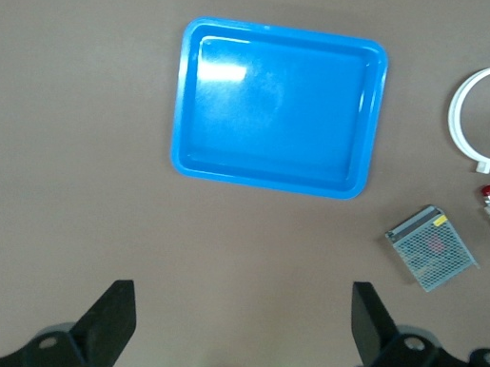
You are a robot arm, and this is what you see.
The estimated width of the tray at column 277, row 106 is 33 cm.
